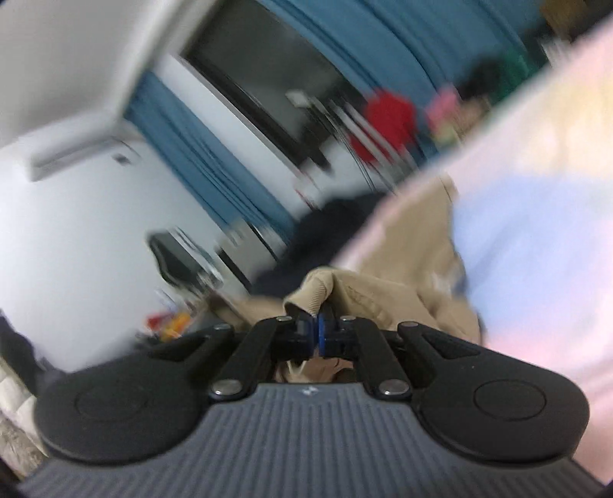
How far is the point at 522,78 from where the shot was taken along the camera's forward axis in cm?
77.8

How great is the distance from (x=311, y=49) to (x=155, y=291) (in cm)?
181.1

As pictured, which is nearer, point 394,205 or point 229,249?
point 394,205

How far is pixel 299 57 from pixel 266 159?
756 millimetres

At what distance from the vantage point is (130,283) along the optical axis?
1420 mm

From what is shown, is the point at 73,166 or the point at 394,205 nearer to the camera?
the point at 394,205

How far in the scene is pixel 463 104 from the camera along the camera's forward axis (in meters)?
1.104

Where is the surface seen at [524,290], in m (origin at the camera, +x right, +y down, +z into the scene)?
(0.212, 0.054, 0.222)

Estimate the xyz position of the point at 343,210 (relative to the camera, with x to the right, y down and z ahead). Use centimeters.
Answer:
(7.8, -6.3, 69.2)

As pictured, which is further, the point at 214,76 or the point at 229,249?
the point at 214,76

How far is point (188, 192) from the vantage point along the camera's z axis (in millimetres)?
2152

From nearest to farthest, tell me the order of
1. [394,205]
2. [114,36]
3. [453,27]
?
[394,205]
[453,27]
[114,36]

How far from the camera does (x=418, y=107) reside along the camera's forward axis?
4.425 ft

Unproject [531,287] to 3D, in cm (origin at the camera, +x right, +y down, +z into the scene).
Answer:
(21.9, 5.1, 21.8)

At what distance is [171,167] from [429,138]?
1.923 metres

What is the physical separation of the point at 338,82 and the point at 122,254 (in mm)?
1728

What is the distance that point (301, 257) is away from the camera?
2.278 feet

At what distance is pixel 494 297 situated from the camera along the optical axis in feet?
0.803

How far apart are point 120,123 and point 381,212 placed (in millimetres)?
2307

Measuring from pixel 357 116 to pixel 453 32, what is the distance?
0.791m

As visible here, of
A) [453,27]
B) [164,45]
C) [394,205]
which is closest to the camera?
[394,205]

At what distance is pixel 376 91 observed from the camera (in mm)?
1389

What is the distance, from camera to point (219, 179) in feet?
6.621
